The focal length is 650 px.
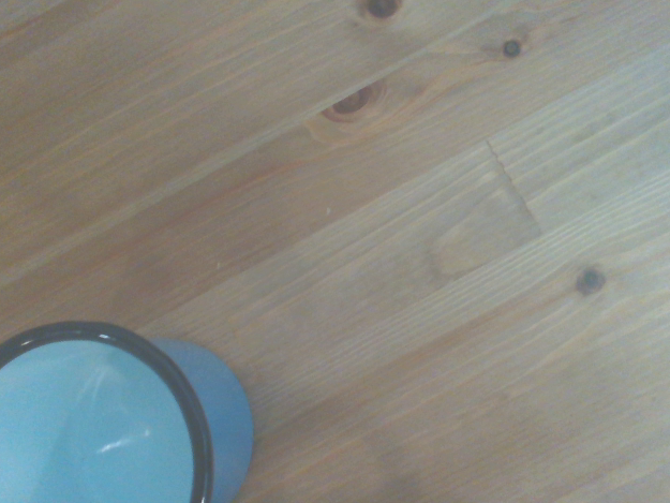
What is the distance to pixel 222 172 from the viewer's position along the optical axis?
289mm

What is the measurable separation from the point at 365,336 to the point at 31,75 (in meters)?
0.196

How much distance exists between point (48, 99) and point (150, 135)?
52 millimetres

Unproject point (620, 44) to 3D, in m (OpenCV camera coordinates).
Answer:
(0.120, -0.087, 0.278)

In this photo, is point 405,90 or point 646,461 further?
point 405,90

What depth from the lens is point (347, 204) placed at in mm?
281

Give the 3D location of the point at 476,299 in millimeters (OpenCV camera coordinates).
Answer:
(59, 20, 270)

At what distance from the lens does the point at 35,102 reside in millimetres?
302

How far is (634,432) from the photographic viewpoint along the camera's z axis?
0.843 feet

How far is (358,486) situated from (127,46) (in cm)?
22.0

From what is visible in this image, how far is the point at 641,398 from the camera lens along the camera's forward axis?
0.848ft

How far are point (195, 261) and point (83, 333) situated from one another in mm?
86

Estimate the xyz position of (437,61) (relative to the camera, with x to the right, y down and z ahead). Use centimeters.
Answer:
(4.5, -8.3, 28.5)

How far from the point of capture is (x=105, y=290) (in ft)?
0.941

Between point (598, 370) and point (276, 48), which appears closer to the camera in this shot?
point (598, 370)

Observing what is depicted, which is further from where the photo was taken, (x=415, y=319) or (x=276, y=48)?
(x=276, y=48)

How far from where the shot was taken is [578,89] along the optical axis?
27.7 centimetres

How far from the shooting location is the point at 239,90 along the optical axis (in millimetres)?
293

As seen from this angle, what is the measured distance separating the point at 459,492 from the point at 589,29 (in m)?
0.201

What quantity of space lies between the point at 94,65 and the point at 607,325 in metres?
0.251

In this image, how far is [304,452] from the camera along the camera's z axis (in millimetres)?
268
